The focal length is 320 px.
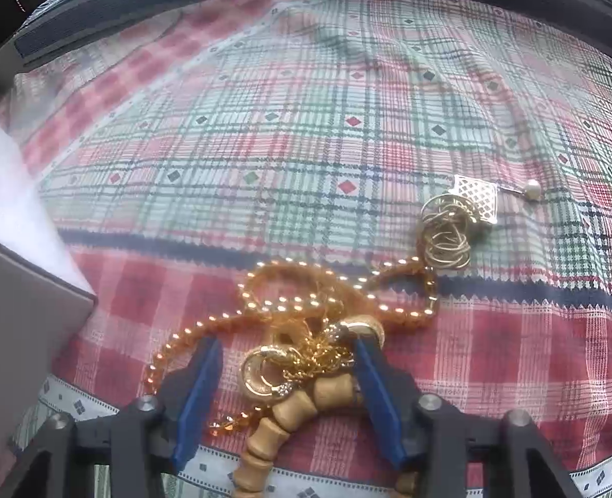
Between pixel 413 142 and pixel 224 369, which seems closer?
pixel 224 369

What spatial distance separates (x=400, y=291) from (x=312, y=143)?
0.099 m

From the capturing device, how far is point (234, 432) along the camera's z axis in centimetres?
12.0

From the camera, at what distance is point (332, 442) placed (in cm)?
11.4

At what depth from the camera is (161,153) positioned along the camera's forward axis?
0.638 ft

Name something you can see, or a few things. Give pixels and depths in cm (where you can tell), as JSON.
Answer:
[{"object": "amber bead necklace", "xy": [292, 299]}, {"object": "wooden bead bracelet", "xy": [261, 448]}, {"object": "pearl pin", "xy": [532, 189], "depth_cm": 14.5}]

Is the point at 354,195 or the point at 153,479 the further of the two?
the point at 354,195

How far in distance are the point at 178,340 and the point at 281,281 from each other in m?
0.058

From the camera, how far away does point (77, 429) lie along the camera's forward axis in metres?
0.058

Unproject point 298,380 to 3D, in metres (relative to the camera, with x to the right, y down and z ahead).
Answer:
(-0.002, 0.052, 0.117)

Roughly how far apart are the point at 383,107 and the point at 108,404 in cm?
24.1

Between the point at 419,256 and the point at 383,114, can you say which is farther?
the point at 383,114

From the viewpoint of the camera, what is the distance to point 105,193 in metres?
0.188

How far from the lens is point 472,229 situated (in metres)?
0.137

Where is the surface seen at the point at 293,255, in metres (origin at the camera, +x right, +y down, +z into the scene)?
(-0.006, 0.003, 0.152)

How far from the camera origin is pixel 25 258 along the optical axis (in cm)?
10.1

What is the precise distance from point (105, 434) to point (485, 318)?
0.151 meters

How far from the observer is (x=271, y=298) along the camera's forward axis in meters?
0.143
